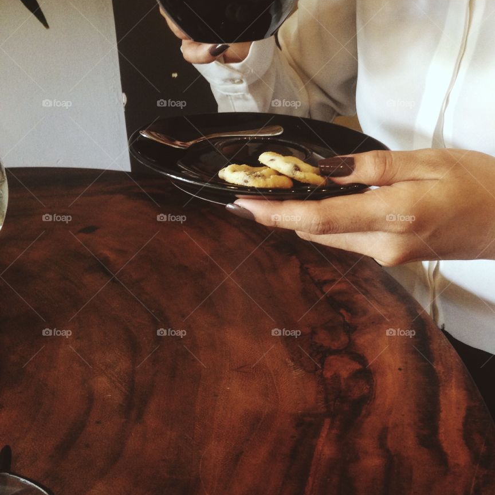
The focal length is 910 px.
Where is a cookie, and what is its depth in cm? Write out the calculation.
Pixel: (254, 176)
Opposite edges: (219, 171), (292, 182)
Apparent size = sqrt((292 - 219)^2 + (182 - 171)^2) = 74 px
Actual size ≈ 4.7 cm
Distance = focal length * actual size / apparent size = 910 * 4.7 / 74 = 57.8 cm
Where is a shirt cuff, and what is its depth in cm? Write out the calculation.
Pixel: (240, 70)
Opposite edges: (209, 83), (274, 51)
Apparent size = sqrt((274 - 209)^2 + (83 - 51)^2) = 72 px
Actual size ≈ 6.0 cm
Distance = focal length * actual size / apparent size = 910 * 6.0 / 72 = 75.8 cm
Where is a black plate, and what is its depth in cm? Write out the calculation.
Pixel: (245, 150)
Opposite edges: (133, 153), (385, 148)
Apparent size = sqrt((385 - 133)^2 + (153 - 148)^2) = 252 px
Actual size ≈ 18.0 cm
Distance = focal length * actual size / apparent size = 910 * 18.0 / 252 = 65.0 cm
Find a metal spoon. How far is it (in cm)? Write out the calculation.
Pixel: (222, 134)
Opposite edges: (141, 134), (282, 132)
Apparent size = sqrt((282 - 141)^2 + (134 - 132)^2) = 141 px
Actual size ≈ 9.9 cm
Distance = focal length * actual size / apparent size = 910 * 9.9 / 141 = 63.9 cm
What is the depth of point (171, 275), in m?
0.61
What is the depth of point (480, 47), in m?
0.71
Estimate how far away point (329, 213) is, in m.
0.55
